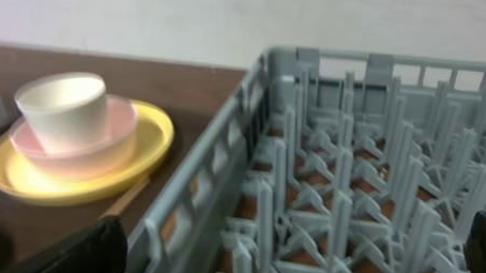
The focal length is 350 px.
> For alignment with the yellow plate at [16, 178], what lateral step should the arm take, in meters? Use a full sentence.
To line the gripper up with the yellow plate at [16, 178], it needs to move 0.283 m to the left.
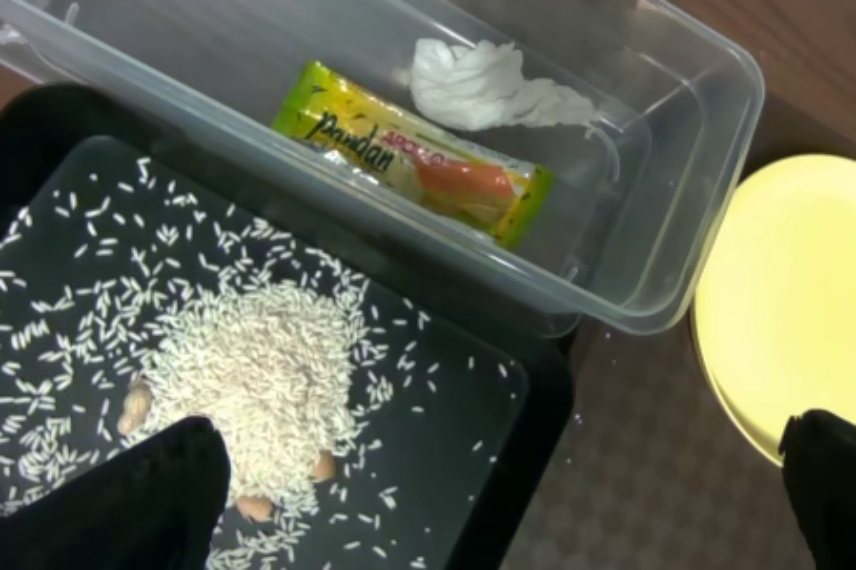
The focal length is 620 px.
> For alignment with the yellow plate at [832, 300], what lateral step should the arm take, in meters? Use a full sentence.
To line the gripper up with the yellow plate at [832, 300], it needs to move 0.197 m to the right.
